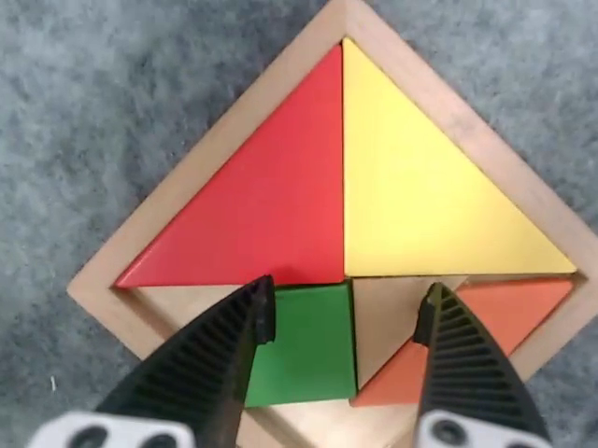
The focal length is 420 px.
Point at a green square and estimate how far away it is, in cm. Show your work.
Location: (304, 341)
Opposite edges: (295, 287), (302, 401)
Apparent size = sqrt((302 - 295)**2 + (401 - 287)**2) = 114 px
True size ~ 3.6 cm
Distance = focal length * true size / apparent size = 420 * 3.6 / 114 = 13.3 cm
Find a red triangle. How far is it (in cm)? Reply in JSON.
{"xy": [263, 206], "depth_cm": 12.7}
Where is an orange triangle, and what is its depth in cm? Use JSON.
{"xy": [514, 299], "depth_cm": 12.7}
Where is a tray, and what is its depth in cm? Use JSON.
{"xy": [206, 163], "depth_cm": 12.6}
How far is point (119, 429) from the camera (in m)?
0.071
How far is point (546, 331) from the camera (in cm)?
12.8
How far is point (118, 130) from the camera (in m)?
0.134
